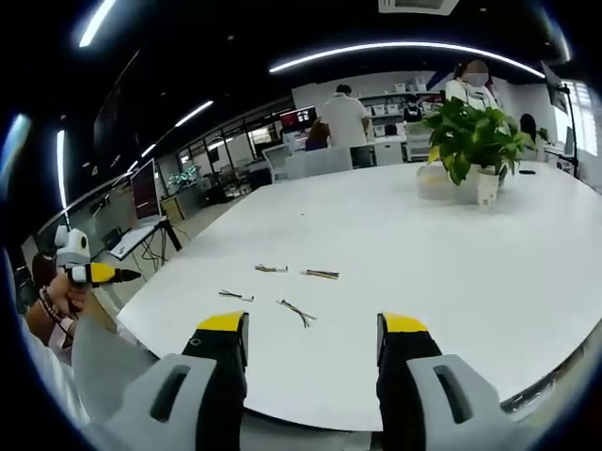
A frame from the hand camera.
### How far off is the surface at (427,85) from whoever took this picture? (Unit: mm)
Roughly 3874 mm from the viewpoint.

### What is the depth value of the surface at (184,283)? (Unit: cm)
Somewhere near 47.8 cm.

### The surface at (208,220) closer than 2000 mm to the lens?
no

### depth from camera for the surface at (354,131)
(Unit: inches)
Somewhere near 92.7 in.

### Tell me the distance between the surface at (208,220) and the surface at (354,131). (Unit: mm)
Roughly 3066 mm in a straight line.

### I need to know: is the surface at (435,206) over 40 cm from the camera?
yes

